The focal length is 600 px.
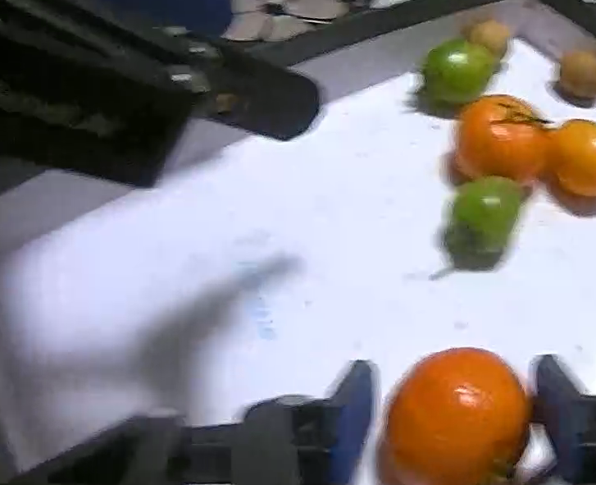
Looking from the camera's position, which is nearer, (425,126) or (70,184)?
(70,184)

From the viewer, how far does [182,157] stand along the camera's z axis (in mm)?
242

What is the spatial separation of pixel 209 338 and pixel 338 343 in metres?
0.043

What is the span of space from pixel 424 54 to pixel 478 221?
0.113m

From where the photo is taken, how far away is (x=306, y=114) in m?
0.164

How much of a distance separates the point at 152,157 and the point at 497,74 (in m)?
0.229

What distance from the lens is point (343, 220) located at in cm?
22.7

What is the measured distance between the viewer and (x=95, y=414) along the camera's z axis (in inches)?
7.09

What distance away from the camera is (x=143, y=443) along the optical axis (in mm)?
85

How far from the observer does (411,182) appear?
0.239 m

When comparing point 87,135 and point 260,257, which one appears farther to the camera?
point 260,257

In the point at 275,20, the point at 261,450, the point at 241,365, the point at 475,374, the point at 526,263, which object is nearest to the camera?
the point at 261,450

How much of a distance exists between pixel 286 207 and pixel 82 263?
80 millimetres

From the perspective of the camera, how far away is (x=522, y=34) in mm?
301

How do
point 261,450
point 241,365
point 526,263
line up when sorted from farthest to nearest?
point 526,263 > point 241,365 > point 261,450

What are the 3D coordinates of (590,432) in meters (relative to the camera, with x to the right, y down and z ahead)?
(0.048, 0.033, 0.092)

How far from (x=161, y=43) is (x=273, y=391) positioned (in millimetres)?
116

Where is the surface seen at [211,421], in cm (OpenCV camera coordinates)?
(-2.8, 5.4, 18.0)

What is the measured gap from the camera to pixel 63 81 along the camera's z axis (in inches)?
3.39

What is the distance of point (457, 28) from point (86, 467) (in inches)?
10.37

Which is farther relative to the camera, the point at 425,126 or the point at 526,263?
the point at 425,126

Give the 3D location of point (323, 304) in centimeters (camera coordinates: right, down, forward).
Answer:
(0.8, 2.1, 20.6)

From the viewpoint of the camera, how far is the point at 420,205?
0.232 metres
